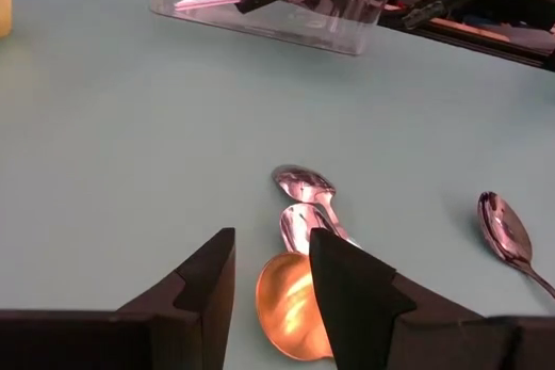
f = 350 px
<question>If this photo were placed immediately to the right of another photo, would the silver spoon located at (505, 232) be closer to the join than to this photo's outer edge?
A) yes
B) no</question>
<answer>B</answer>
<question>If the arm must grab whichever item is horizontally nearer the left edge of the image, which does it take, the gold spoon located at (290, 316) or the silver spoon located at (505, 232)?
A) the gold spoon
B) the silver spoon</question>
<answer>A</answer>
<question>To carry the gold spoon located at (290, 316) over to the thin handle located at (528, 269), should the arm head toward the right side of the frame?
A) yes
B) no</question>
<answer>A</answer>
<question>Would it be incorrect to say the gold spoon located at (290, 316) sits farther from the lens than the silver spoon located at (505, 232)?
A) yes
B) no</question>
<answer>A</answer>
